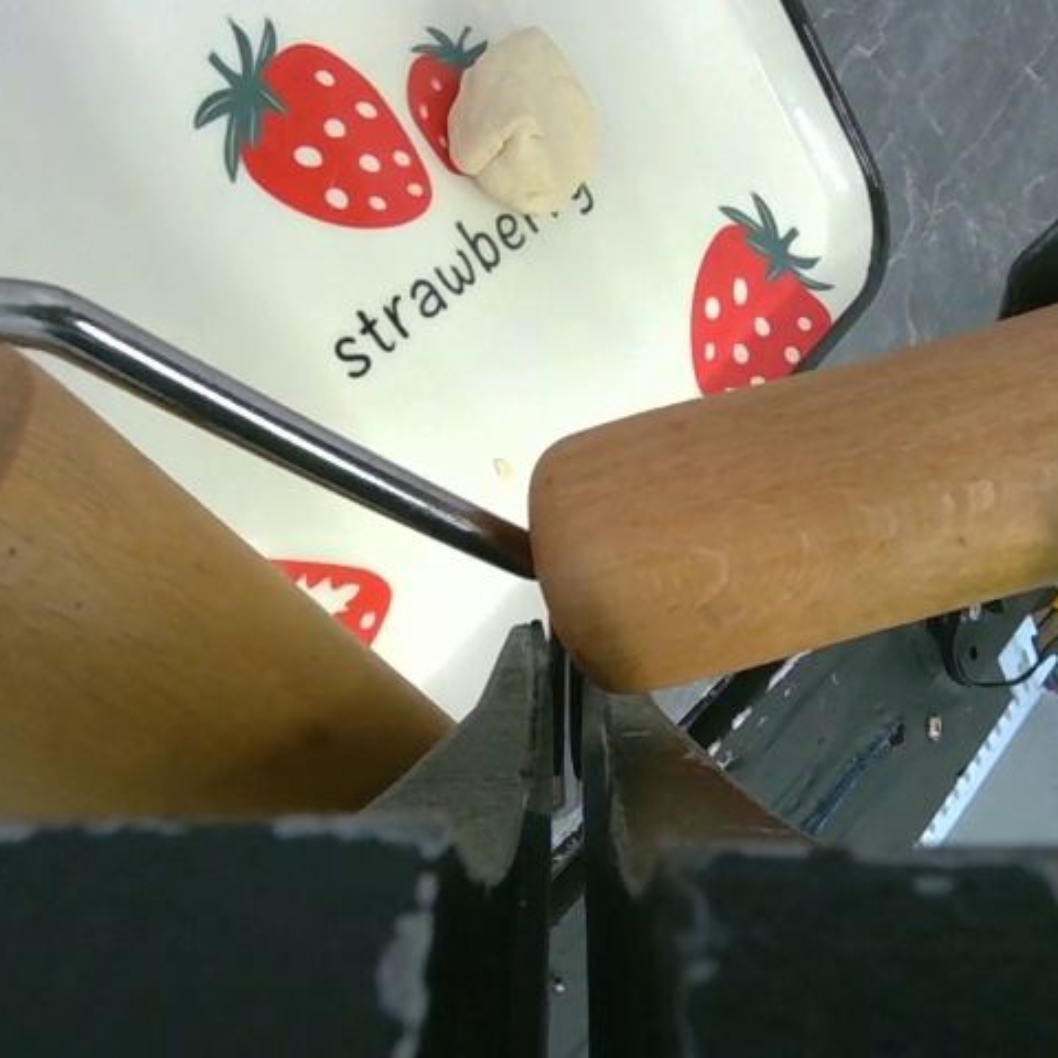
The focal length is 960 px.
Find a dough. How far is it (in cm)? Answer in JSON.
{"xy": [521, 120], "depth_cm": 26.0}
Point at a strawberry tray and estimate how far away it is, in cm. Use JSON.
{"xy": [164, 155], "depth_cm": 23.0}
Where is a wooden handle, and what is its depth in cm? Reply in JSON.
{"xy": [768, 519], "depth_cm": 9.0}
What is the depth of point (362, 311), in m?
0.261
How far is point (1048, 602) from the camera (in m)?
0.474
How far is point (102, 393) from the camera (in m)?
0.221
